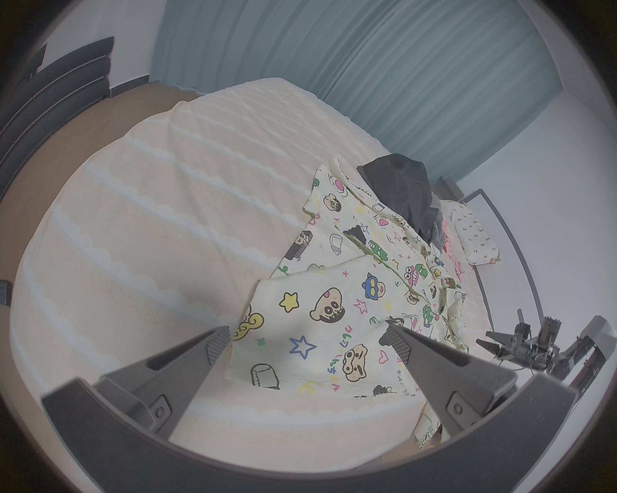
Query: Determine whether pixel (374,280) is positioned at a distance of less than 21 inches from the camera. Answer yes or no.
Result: Yes.
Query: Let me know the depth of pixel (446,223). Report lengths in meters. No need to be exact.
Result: 0.63
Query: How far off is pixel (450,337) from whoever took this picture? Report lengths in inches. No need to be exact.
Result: 11
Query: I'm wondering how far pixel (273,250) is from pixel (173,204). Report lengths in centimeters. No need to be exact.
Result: 13
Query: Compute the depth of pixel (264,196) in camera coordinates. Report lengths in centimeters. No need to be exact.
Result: 23
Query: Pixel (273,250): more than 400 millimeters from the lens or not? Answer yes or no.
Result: No.
